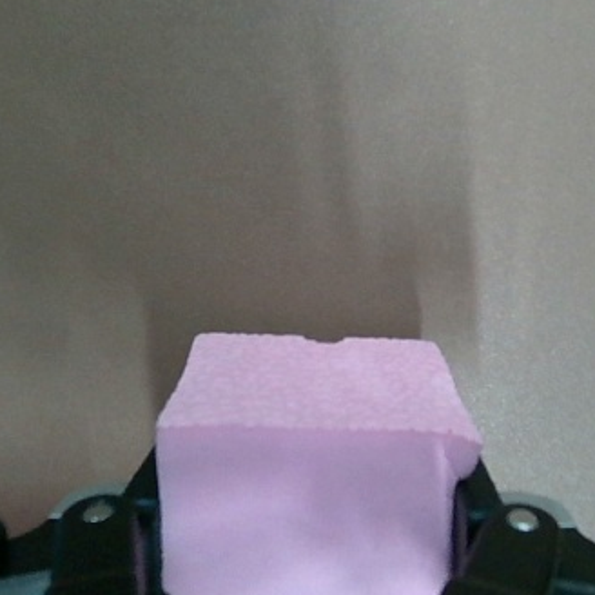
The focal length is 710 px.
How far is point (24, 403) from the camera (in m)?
0.186
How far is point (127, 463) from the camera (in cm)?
18.8
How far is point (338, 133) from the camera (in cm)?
18.4
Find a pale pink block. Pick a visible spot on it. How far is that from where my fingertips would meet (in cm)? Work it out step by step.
Where the fingertips would meet: at (320, 476), depth ≈ 16.4 cm
Pale pink block: at (312, 458), depth ≈ 12.5 cm
Ahead = object depth - fingertip depth = 12.5 - 16.4 = -3.9 cm
Right of the fingertips ≈ 0.1 cm
Down from the fingertips ≈ -1.8 cm
Total distance = √(ahead² + right² + down²) = √((-3.9)² + 0.1² + (-1.8)²) = 4.3 cm
